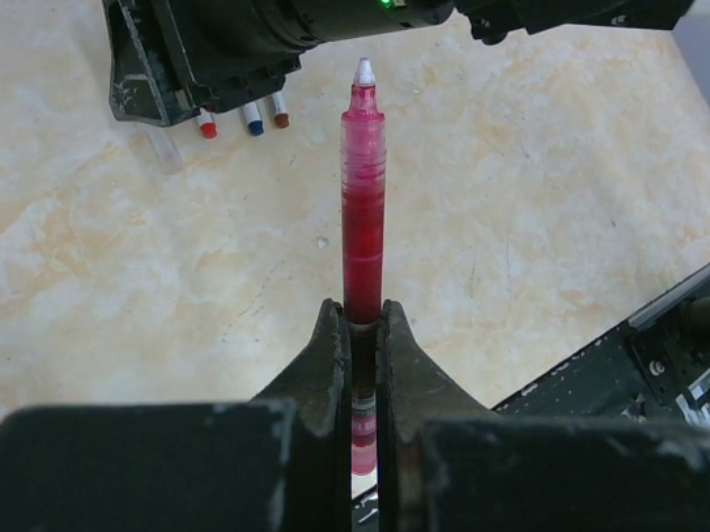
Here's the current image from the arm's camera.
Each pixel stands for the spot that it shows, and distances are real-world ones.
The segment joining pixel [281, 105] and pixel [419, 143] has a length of five inches.
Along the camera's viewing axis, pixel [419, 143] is seventeen inches out.
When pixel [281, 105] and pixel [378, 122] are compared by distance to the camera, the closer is pixel [378, 122].
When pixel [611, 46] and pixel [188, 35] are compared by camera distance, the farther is pixel [611, 46].
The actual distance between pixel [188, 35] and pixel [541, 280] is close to fourteen inches.
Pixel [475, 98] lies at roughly eighteen inches from the camera.
